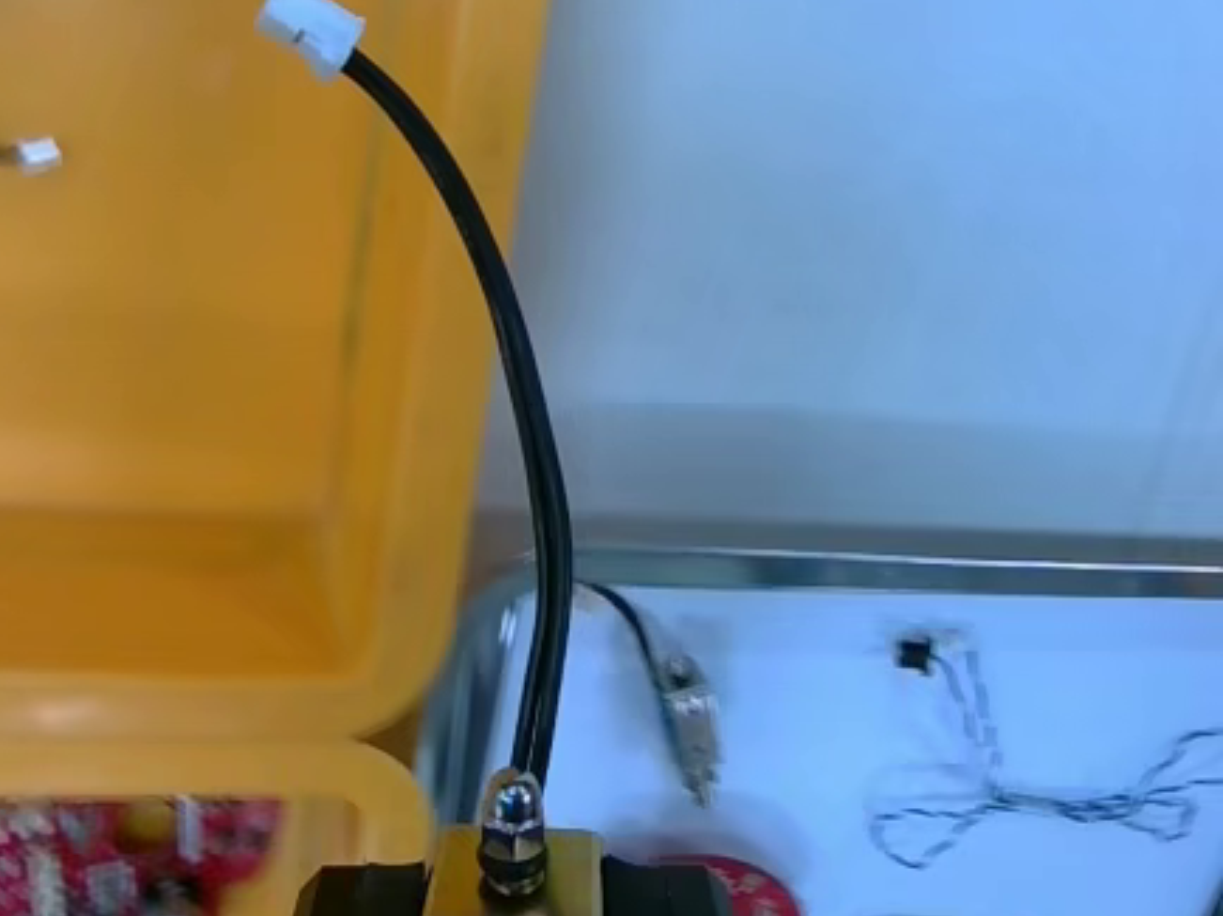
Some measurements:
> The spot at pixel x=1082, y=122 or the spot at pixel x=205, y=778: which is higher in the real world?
the spot at pixel x=205, y=778
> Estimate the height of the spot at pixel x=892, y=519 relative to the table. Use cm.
0.0 cm
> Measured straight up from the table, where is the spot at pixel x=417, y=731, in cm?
2.0 cm
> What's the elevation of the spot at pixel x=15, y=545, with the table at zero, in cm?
1.9 cm
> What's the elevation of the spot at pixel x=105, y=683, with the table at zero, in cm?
6.6 cm
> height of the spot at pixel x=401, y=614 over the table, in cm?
6.6 cm
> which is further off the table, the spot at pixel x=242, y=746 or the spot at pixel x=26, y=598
the spot at pixel x=242, y=746
